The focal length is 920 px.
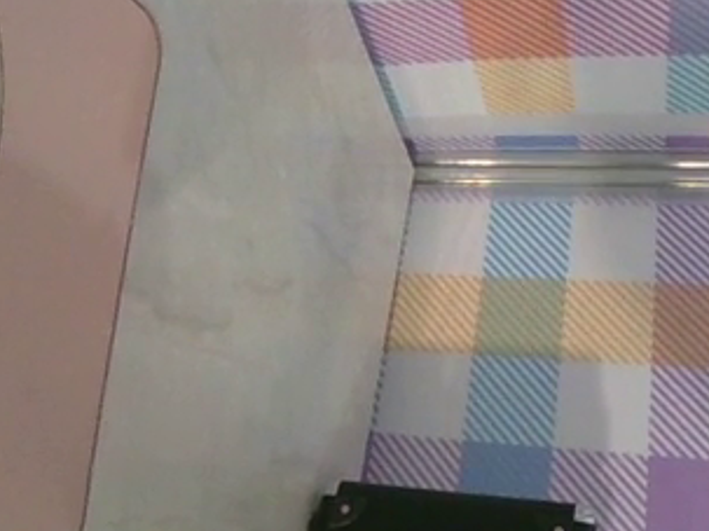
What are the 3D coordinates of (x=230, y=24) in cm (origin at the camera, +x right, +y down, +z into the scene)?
(-7.2, -14.2, 54.9)

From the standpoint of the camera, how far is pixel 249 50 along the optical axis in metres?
0.57

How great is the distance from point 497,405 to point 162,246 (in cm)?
48.9

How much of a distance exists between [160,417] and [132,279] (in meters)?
0.08

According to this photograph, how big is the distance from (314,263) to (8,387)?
452mm

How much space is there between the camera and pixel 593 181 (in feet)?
3.10

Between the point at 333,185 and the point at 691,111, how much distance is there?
1.219 ft

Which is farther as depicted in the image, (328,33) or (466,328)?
(466,328)

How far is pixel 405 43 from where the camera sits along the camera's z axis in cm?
83.8

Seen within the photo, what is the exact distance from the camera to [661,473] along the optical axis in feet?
2.68

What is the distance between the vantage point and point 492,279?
0.95m

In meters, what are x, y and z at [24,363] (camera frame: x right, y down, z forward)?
(-0.088, 0.026, 0.254)

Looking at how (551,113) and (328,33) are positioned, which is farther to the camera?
(551,113)

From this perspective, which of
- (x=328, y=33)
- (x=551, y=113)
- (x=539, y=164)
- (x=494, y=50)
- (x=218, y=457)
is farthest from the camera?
(x=539, y=164)

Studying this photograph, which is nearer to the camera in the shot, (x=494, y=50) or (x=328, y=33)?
(x=328, y=33)

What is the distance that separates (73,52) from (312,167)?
1.369 feet

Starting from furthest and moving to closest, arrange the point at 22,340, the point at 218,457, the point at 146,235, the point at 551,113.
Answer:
the point at 551,113 → the point at 218,457 → the point at 146,235 → the point at 22,340

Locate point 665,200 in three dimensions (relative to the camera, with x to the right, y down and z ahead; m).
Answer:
(0.324, -0.068, 0.931)

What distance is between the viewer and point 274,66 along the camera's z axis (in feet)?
2.02

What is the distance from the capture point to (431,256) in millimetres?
980

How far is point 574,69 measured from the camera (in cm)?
83.1

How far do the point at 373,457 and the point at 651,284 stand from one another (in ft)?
1.07

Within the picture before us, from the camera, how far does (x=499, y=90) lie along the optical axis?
0.88 m
